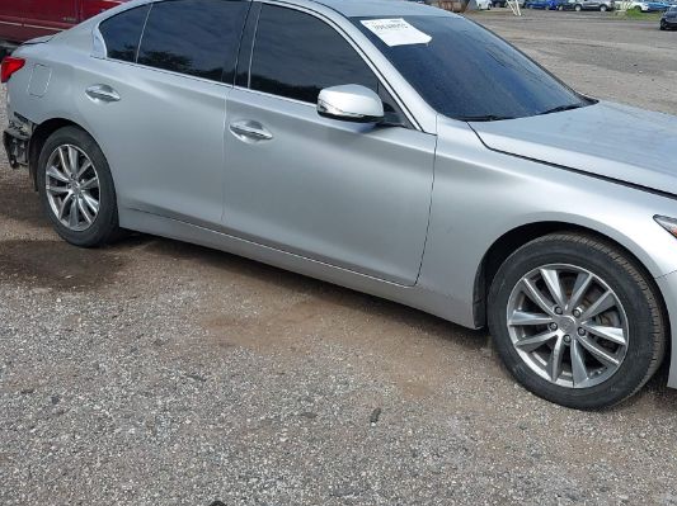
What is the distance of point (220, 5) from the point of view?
16.3 feet

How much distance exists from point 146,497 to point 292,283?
6.99 ft

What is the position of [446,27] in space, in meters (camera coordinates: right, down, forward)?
(0.60, -1.27, 4.89)

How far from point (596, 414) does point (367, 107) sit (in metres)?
1.67

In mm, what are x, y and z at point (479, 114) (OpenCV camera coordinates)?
(674, -662, 4184)

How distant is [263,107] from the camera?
14.9ft

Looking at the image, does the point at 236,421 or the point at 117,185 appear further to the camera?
the point at 117,185

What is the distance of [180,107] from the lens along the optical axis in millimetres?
4882

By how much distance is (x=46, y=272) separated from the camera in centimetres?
527

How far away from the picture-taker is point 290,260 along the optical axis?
15.0 ft

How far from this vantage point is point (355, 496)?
10.3 ft

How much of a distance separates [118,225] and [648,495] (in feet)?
11.4

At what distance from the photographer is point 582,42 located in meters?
28.2

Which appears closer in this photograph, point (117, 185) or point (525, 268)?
point (525, 268)

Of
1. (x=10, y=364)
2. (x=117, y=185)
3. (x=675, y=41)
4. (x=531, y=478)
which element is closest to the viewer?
(x=531, y=478)

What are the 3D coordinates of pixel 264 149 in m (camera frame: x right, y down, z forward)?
(-0.37, -0.53, 4.52)

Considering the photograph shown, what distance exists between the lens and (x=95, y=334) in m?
4.46

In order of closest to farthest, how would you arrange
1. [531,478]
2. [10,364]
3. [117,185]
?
[531,478], [10,364], [117,185]

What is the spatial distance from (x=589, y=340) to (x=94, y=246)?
321 centimetres

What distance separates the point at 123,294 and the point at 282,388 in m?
1.45

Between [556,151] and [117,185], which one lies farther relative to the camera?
[117,185]

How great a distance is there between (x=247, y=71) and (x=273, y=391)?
1.77 metres

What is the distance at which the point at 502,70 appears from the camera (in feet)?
15.5
